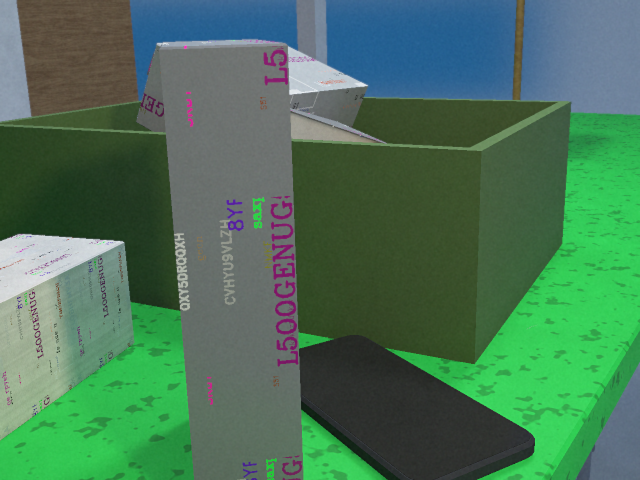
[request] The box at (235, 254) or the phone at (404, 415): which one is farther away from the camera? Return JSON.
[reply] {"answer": "phone"}
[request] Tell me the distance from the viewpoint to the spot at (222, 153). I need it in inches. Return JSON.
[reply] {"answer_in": 9.8}
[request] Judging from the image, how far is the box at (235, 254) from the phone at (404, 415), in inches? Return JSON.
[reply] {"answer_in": 5.5}
